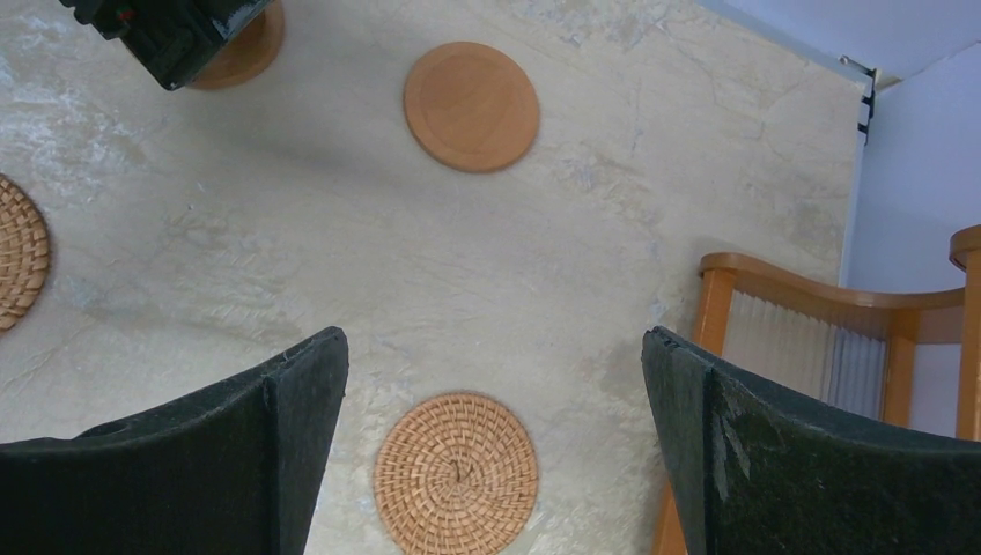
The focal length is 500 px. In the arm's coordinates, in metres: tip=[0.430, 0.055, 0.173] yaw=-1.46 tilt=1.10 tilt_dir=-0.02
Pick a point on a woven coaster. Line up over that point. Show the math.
Woven coaster: pixel (455, 467)
Spot straight below the gripper: (431, 360)
Offset right in the picture ≈ 0.015 m
Offset up in the picture ≈ -0.063 m
Picture right, in the arm's axes = (cos(yaw), sin(yaw)) = (cos(-1.46), sin(-1.46)) = (0.111, -0.994)
Picture up, in the arm's axes = (-sin(yaw), cos(yaw)) = (0.994, 0.111)
Move = offset right · picture right + offset up · picture up = 0.015 · (0.111, -0.994) + (-0.063) · (0.994, 0.111) = (-0.061, -0.022) m
Goal = tip + move = (0.430, 0.055) + (-0.061, -0.022) = (0.369, 0.033) m
Length of the move = √((-0.061)² + (-0.022)²) = 0.065 m
Lined up to begin with (within 0.02 m)? 0.065 ≥ 0.02, so no
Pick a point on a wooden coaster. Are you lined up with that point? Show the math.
Wooden coaster: pixel (471, 101)
Spot straight below the gripper: (431, 360)
Offset right in the picture ≈ 0.020 m
Offset up in the picture ≈ 0.168 m
Picture right, in the arm's axes = (cos(yaw), sin(yaw)) = (cos(-1.46), sin(-1.46)) = (0.111, -0.994)
Picture up, in the arm's axes = (-sin(yaw), cos(yaw)) = (0.994, 0.111)
Move = offset right · picture right + offset up · picture up = 0.020 · (0.111, -0.994) + 0.168 · (0.994, 0.111) = (0.169, -0.001) m
Goal = tip + move = (0.430, 0.055) + (0.169, -0.001) = (0.599, 0.054) m
Length of the move = √(0.169² + (-0.001)²) = 0.169 m
Lined up (within 0.02 m)? 0.169 ≥ 0.02, so no
